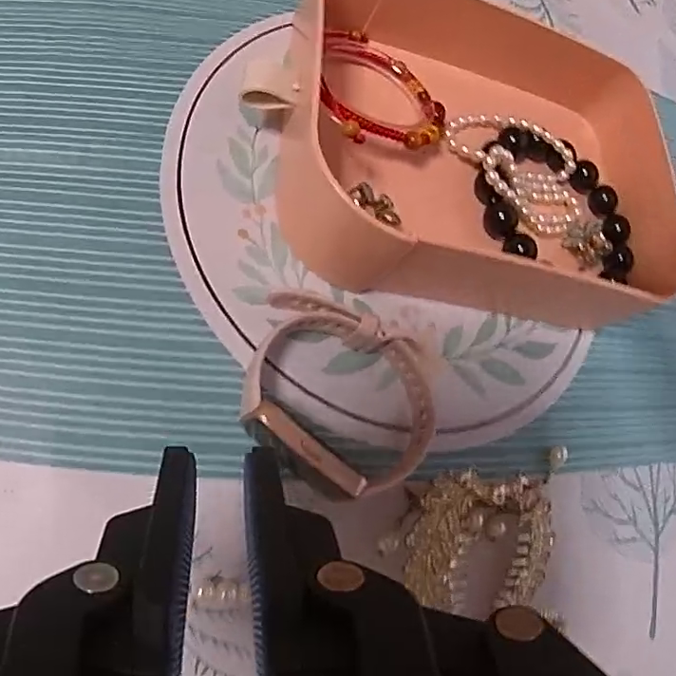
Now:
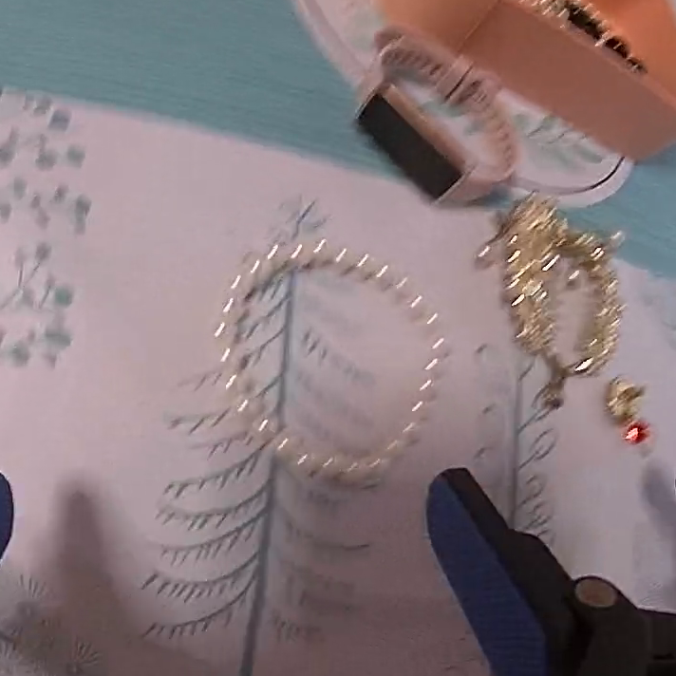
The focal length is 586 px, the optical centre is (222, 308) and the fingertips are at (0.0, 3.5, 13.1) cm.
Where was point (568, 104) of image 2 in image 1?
[510, 305]
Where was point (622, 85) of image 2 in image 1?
[574, 289]
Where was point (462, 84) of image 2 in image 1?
[373, 341]
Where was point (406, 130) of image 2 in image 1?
[292, 454]
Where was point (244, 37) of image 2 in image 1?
[115, 328]
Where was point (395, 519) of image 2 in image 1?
out of view
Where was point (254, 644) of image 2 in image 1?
out of view
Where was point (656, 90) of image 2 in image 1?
[616, 287]
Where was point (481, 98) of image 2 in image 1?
[397, 350]
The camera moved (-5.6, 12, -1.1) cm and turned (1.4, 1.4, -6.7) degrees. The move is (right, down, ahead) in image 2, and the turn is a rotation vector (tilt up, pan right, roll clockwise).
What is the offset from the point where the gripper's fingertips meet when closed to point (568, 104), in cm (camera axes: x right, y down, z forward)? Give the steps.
Same point in image 1: (510, 305)
Lens distortion: too large to triangulate
Estimated depth ≈ 24.2 cm
Right of the camera ≈ 17.2 cm
Down from the camera ≈ -10.1 cm
Offset = (right, down, depth) − fingertips = (17.2, -10.1, 24.2) − (0.0, 3.5, 13.1) = (17.2, -13.6, 11.1) cm
Between the fingers? no
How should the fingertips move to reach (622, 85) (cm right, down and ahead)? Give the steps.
Same point in image 1: (574, 289)
Lens distortion: too large to triangulate
Estimated depth ≈ 21.6 cm
Right of the camera ≈ 19.0 cm
Down from the camera ≈ -10.6 cm
Offset = (right, down, depth) − fingertips = (19.0, -10.6, 21.6) − (0.0, 3.5, 13.1) = (19.0, -14.1, 8.5) cm
Between the fingers? no
